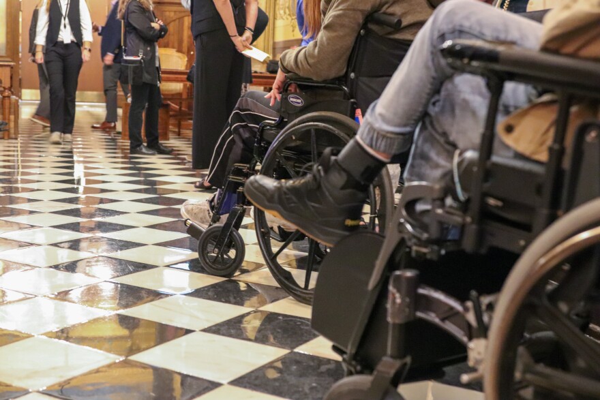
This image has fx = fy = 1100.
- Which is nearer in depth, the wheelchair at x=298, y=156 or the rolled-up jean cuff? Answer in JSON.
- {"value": "rolled-up jean cuff"}
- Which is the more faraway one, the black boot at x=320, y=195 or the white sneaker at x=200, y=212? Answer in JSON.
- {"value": "white sneaker"}
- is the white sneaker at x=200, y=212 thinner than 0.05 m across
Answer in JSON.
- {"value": false}
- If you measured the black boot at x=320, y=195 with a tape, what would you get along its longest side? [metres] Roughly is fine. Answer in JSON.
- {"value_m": 0.3}
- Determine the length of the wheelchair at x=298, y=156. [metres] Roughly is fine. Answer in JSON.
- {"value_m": 0.9}
